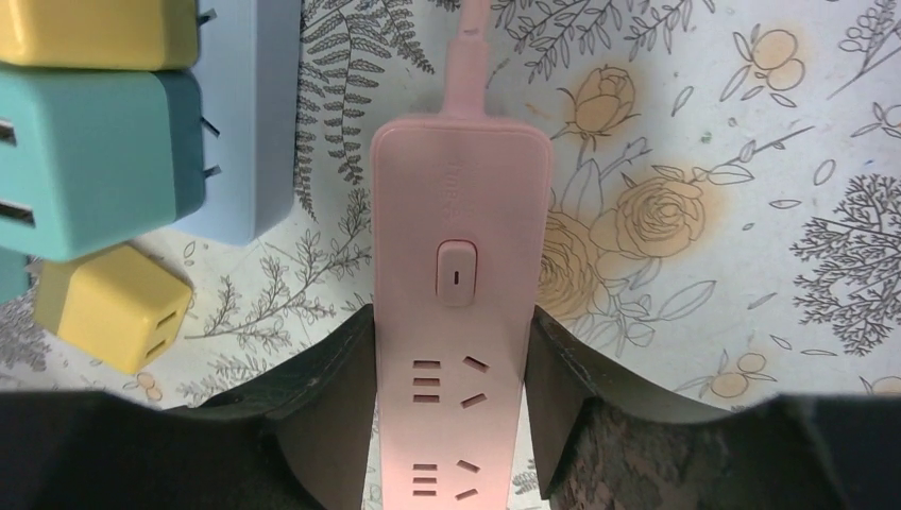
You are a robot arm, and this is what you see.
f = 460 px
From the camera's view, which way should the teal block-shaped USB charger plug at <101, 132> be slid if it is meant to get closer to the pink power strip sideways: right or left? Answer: right
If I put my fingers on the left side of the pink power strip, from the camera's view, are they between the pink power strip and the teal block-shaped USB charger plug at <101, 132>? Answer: yes
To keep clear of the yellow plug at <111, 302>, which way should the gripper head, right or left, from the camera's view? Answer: right
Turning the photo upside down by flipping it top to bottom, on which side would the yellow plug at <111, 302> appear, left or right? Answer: left
